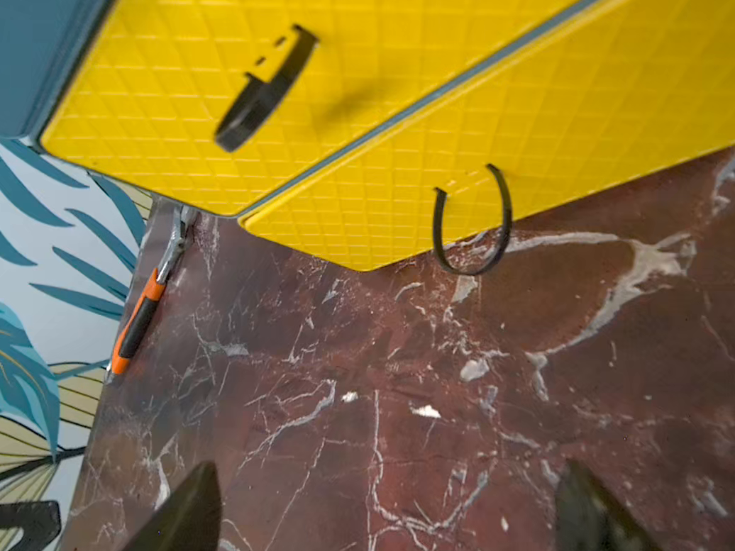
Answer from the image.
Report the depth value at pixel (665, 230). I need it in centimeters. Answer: 14.6 cm
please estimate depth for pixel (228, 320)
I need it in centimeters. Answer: 36.2 cm
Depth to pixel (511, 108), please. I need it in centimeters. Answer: 12.4 cm
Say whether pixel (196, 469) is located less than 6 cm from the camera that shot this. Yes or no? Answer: no
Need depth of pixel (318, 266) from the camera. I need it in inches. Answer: 11.4 in
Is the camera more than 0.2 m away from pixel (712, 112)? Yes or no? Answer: no
